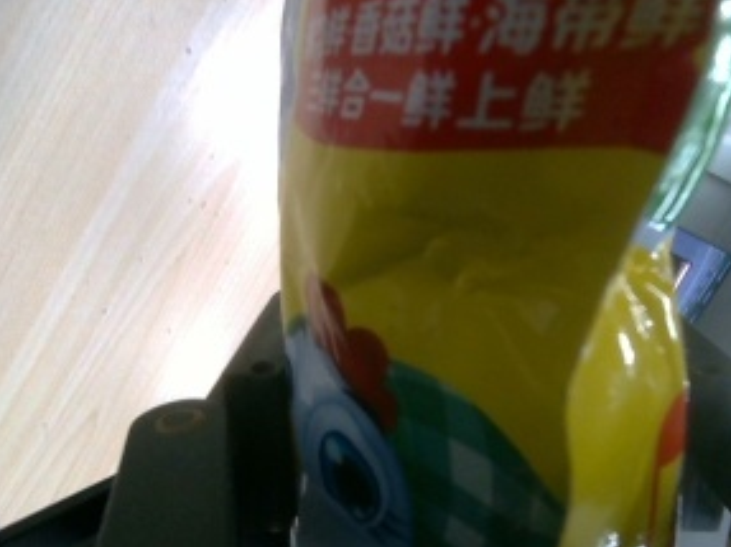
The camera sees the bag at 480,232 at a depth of 5.5 cm.
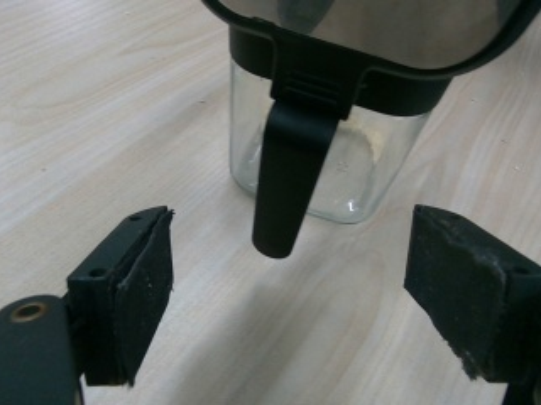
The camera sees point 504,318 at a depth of 6.7 cm.
